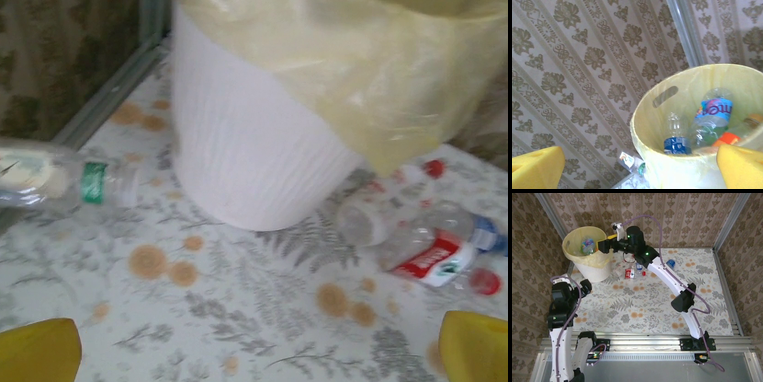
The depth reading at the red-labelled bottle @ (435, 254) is 0.419 meters.
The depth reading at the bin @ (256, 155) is 0.313 meters.
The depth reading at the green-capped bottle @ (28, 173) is 0.288 meters.
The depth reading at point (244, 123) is 0.289 meters.
